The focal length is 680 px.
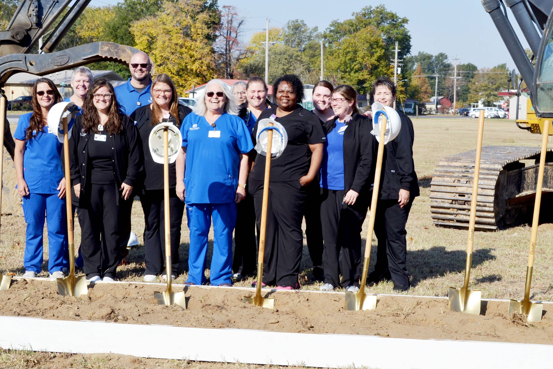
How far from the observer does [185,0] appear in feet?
145

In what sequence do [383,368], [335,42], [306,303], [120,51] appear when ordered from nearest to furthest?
[383,368] < [306,303] < [120,51] < [335,42]

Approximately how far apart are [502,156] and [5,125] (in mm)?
6334

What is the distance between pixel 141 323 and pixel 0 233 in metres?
3.62

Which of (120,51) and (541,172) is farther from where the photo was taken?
(120,51)

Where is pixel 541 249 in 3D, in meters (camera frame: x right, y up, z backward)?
(3.08, -0.75, -8.05)

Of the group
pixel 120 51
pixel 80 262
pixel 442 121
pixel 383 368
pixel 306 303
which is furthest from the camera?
pixel 442 121

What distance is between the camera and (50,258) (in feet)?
19.9

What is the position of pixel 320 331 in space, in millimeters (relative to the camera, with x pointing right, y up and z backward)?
(290, -982, -4567)

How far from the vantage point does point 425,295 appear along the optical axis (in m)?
5.96

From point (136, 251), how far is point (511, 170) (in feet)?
16.5

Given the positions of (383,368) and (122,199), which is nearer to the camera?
(383,368)

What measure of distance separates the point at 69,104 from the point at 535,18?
240 inches

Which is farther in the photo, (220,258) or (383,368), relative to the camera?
(220,258)

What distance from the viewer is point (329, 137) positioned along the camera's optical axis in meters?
5.99

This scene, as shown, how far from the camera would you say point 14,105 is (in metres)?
45.5

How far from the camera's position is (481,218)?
8778 mm

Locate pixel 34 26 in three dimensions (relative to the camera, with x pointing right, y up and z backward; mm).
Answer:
(-3195, 2086, -8759)

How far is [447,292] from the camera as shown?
6.02 meters

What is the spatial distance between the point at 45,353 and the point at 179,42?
37.9 metres

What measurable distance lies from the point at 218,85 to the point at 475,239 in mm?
4394

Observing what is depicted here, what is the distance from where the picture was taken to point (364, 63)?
213 feet

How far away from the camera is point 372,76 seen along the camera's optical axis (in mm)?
65639
